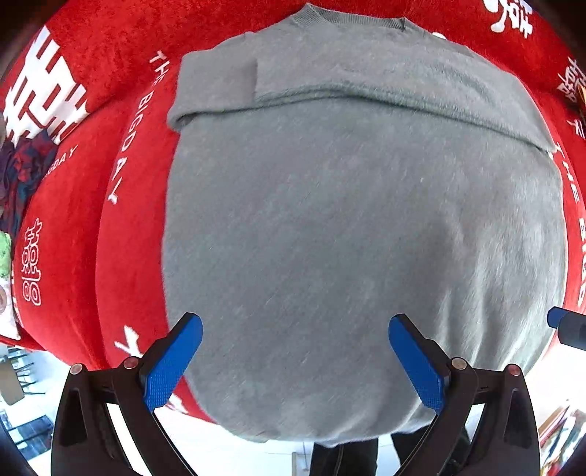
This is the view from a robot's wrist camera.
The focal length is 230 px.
(1) Pixel (285, 371) is less than 33 centimeters from camera, true?
(A) No
(B) Yes
Solution: B
(2) distance camera pixel (248, 152)
(A) 15.7 centimeters
(B) 7.7 centimeters
Solution: A
(3) What distance is there between pixel (315, 115) and pixel (285, 371)?
(A) 31.2 centimeters
(B) 19.2 centimeters
Solution: B
(4) What's the depth to pixel (345, 124)?
(A) 15.0 centimeters
(B) 7.0 centimeters
Solution: A
